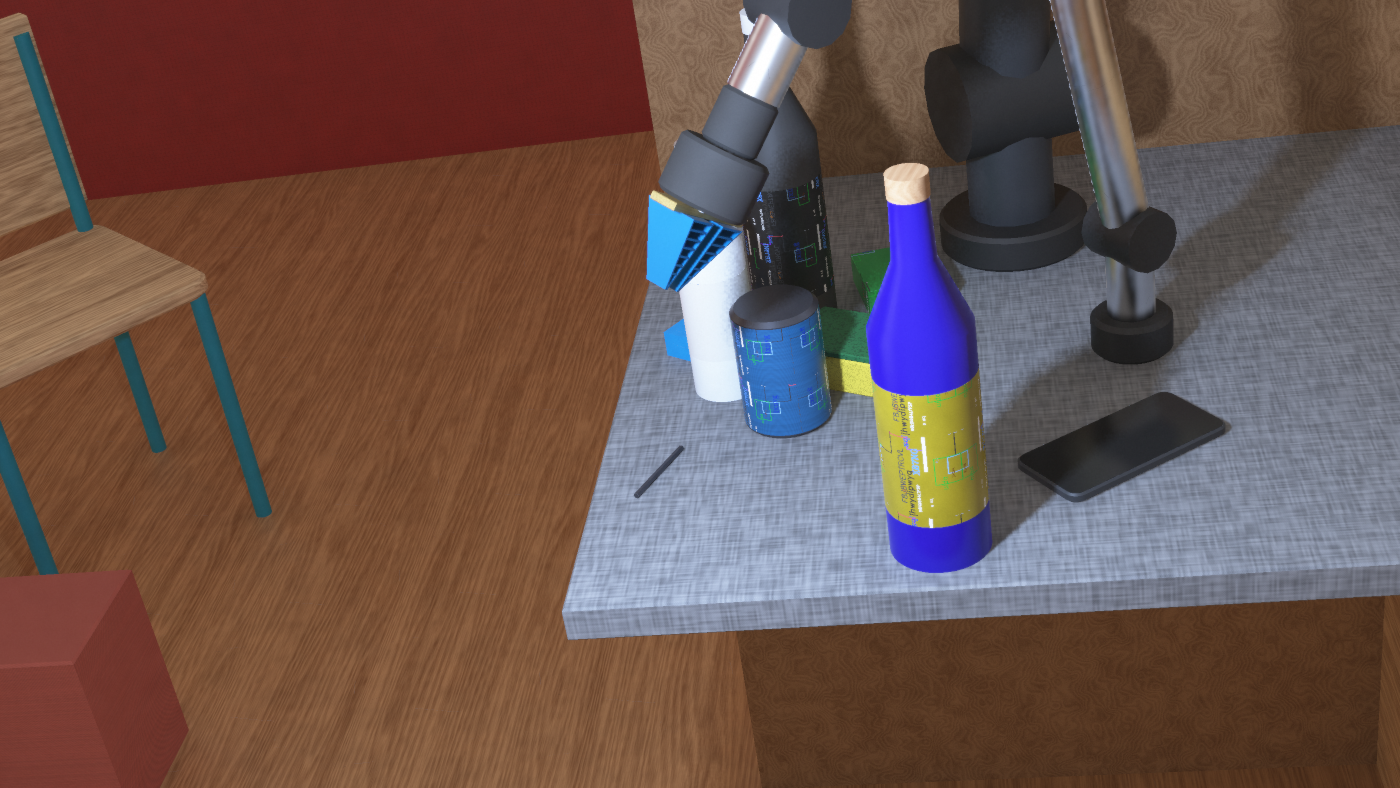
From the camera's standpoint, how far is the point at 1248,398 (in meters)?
1.497

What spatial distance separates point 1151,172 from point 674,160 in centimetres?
77.9

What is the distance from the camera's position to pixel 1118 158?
1.478 m

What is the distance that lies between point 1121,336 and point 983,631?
2.651ft

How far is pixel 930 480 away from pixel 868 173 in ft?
2.446

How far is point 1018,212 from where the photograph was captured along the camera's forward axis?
1.745 meters

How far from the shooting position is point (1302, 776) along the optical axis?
7.645 ft

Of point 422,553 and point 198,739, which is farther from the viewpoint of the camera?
point 422,553

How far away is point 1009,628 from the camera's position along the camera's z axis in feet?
7.483

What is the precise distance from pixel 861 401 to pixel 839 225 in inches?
14.14

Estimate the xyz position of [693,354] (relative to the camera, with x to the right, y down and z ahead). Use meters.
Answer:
(-0.006, -0.034, 1.605)

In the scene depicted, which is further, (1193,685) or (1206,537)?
(1193,685)

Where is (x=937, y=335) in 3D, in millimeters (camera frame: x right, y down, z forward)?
(161, -40, 1259)

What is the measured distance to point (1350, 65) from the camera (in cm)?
188.4

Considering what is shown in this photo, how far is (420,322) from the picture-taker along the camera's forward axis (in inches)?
150.23

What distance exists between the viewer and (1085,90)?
4.743ft

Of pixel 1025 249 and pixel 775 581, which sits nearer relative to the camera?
pixel 775 581

